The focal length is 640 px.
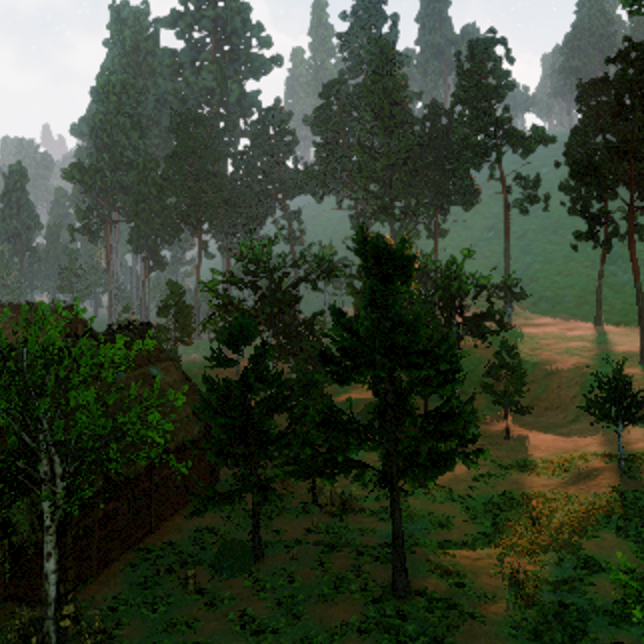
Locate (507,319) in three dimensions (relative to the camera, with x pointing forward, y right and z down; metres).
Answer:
(67.81, 19.45, -0.87)

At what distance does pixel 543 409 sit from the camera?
47721 mm

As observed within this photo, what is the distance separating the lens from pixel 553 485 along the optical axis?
1314 inches

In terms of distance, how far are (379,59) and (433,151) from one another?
43.5 feet

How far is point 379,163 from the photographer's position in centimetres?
7166

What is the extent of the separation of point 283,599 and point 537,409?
3076cm

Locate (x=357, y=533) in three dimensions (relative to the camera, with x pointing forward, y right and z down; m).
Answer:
(28.36, 1.48, 8.40)

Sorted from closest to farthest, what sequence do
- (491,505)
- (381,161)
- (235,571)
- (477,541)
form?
(235,571) → (477,541) → (491,505) → (381,161)

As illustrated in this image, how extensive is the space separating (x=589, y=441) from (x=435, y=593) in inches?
883

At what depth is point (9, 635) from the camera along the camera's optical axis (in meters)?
20.7

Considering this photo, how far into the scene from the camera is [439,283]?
45.6 metres

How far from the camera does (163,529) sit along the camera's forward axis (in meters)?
28.8

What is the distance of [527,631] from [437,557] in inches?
182

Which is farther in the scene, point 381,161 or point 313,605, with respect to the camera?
point 381,161

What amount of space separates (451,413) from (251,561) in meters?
9.66

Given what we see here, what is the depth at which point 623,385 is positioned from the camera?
102ft

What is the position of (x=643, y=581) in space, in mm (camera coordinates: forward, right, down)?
(22074, 10282, 7990)

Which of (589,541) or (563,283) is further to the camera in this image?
(563,283)

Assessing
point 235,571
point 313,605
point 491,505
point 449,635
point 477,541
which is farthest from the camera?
point 491,505

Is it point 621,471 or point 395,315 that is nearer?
point 395,315

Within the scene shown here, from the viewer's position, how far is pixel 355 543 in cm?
2586

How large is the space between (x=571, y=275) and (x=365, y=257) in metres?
63.8

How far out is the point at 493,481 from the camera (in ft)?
112
